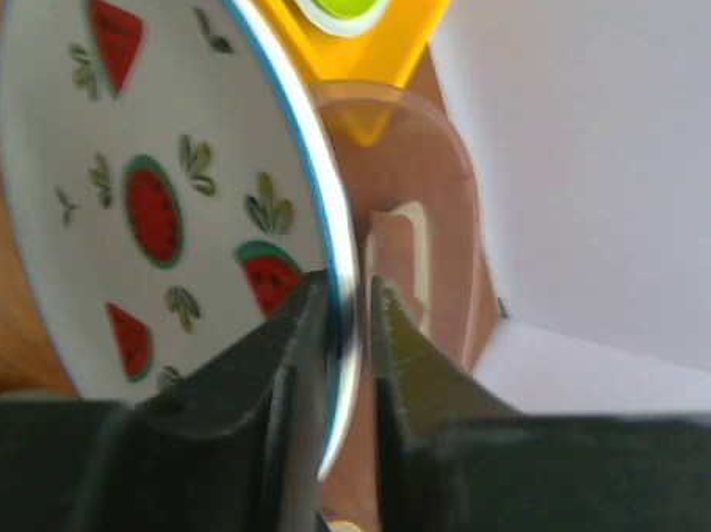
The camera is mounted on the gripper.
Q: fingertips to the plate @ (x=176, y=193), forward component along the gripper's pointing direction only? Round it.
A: 2 inches
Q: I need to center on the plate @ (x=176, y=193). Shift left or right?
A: Left
